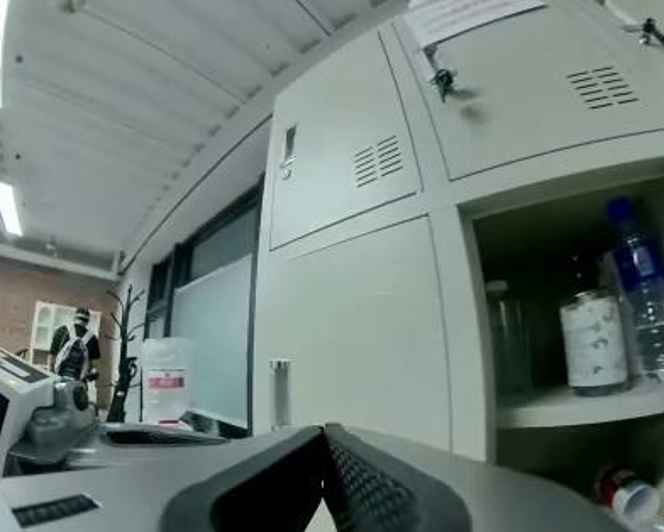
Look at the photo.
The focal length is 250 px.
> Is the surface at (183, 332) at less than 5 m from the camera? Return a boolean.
True
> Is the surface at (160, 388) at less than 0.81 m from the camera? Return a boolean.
False
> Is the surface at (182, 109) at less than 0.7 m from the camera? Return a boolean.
False
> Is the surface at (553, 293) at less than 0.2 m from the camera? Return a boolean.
False
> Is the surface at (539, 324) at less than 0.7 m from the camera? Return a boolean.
True
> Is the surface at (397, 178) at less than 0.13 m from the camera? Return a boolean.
False
